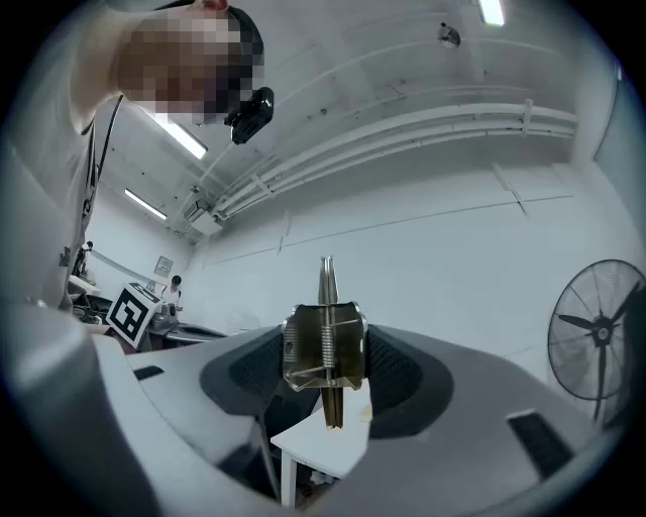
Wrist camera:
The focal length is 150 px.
Prompt: Estimate how far from the lens the brassy metal spring clip seen at <309, 347> is. Report lengths in centimeters.
Response: 9

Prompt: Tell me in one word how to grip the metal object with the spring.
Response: Gently

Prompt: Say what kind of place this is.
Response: It is an indoor room with pale walls, exposed pipes and strip lights on the ceiling.

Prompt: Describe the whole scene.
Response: A fisheye view shows a metal clip with a coiled spring held upright between the dark pads of a gripper, with a white table below. A person in a light top leans in at the upper left, and a large black fan stands on the right. Behind them is a pale room with pipes and strip lights, and another person is in the distance.

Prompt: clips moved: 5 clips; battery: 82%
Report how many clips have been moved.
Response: 5 clips

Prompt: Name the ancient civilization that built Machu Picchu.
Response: The Inca

Prompt: How much distance separates the camera from the spot at pixel <397, 127> in centimeters?
Response: 107

